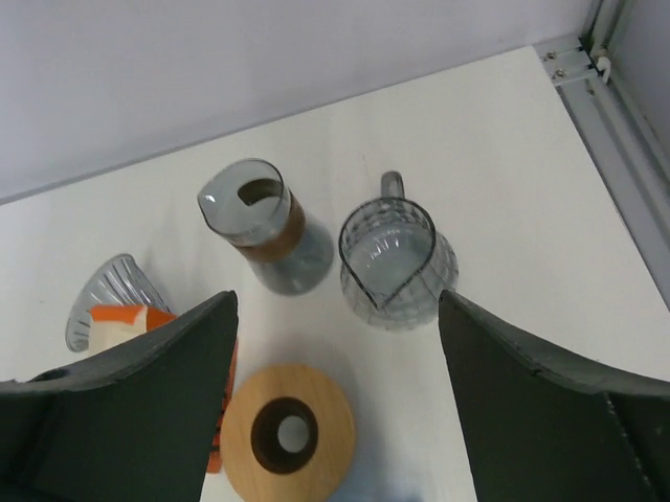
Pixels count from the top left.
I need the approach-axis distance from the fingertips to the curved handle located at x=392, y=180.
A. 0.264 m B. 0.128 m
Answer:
A
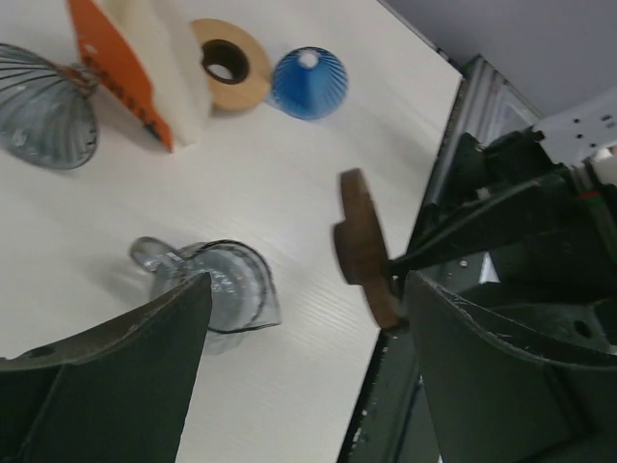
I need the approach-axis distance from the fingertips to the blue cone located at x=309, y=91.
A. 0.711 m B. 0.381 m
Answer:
B
